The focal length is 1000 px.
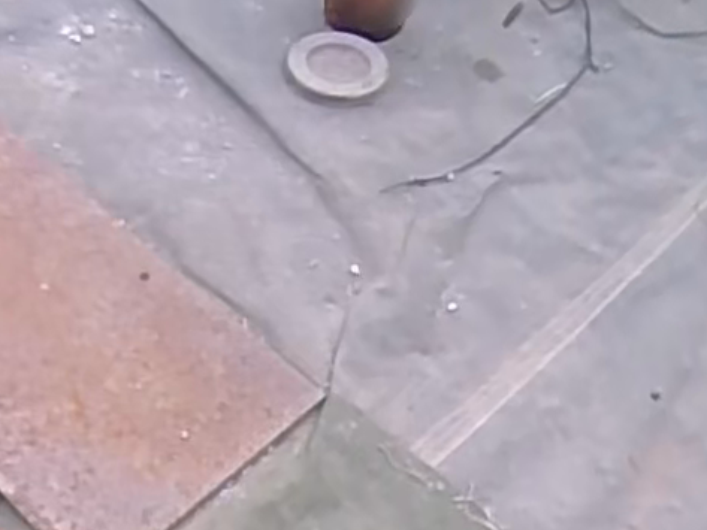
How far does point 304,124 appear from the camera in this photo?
114.6 cm

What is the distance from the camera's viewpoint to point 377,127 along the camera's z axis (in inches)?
45.03

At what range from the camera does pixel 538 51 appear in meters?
1.249

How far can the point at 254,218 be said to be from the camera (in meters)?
1.037

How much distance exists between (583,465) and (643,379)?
106 mm

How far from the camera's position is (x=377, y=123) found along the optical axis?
3.766ft

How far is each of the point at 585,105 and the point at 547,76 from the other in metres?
0.059

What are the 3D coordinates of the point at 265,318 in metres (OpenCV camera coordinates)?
(-0.084, 0.052, 0.960)

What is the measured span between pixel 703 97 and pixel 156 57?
0.652 metres

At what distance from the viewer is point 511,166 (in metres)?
1.119

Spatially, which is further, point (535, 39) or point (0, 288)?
point (535, 39)

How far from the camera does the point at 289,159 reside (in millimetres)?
1095

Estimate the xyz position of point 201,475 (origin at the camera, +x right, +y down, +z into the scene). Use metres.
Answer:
(-0.128, 0.177, 0.839)

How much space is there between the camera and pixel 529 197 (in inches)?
43.17

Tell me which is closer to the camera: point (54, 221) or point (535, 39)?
point (54, 221)

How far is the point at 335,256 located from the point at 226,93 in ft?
0.910

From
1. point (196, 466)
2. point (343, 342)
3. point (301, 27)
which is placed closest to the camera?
point (196, 466)

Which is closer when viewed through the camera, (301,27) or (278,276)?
(278,276)

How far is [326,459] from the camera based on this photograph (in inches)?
33.84

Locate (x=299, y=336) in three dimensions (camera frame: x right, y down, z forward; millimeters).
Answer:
(-50, 68, 942)

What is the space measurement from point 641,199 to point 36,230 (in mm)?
638

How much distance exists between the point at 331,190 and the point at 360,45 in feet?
0.750

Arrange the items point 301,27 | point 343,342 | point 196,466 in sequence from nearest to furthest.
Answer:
point 196,466, point 343,342, point 301,27
